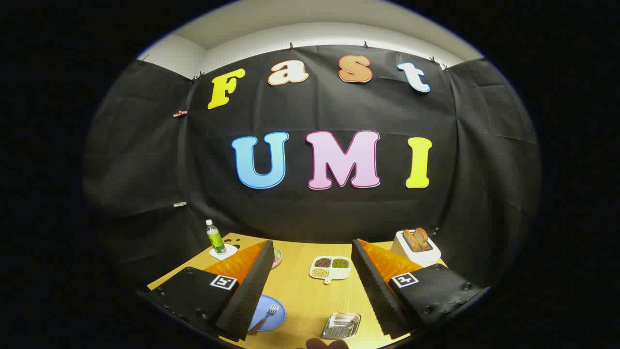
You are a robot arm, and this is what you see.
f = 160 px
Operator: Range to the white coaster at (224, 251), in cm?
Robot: 62.4 cm
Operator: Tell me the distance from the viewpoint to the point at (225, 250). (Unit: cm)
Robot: 63.4 cm
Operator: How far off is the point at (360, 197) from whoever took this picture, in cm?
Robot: 81.2 cm
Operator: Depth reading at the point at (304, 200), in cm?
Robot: 84.6 cm
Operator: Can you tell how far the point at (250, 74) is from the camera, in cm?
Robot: 77.4 cm
